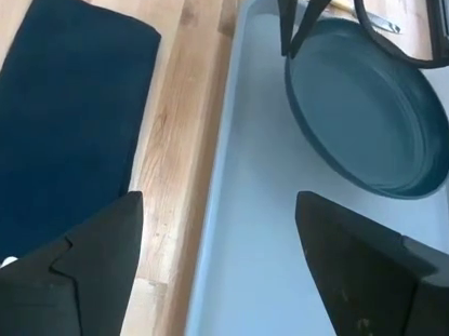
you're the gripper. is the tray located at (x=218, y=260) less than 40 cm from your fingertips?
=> yep
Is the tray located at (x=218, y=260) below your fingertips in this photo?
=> yep
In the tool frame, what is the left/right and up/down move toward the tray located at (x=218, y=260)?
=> 1.5 cm to the right, then 14.4 cm down
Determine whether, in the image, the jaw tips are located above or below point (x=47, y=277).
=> above
